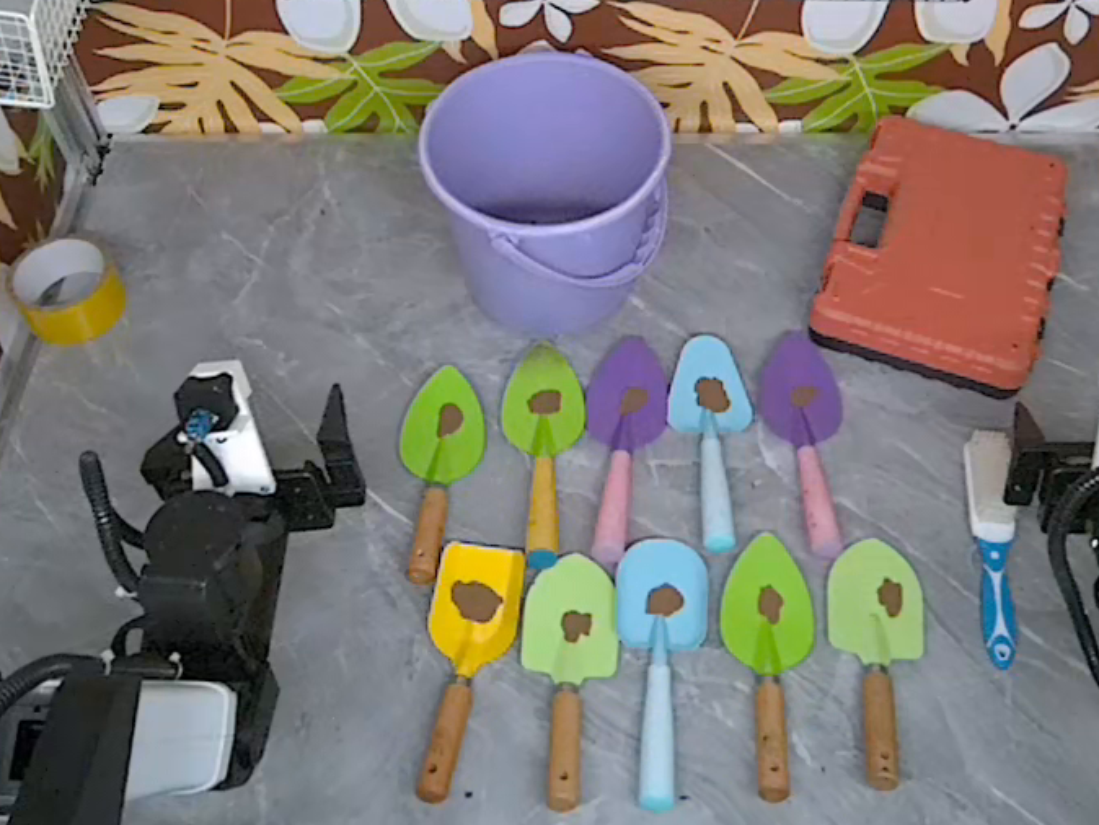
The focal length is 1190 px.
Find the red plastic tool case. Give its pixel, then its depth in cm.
(943, 256), 105.9 cm
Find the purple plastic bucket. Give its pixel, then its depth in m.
(560, 219), 0.940 m
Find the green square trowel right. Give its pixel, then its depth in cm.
(876, 608), 91.8 cm
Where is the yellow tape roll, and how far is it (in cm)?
(67, 294), 110.8 cm
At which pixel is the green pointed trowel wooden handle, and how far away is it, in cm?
(767, 610), 91.2 cm
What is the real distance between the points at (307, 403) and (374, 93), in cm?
34.9
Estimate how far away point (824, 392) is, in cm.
103.9
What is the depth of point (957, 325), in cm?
102.3
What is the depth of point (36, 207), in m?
1.195
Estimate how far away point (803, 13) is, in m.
1.140
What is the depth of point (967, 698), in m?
0.877
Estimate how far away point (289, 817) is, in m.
0.828
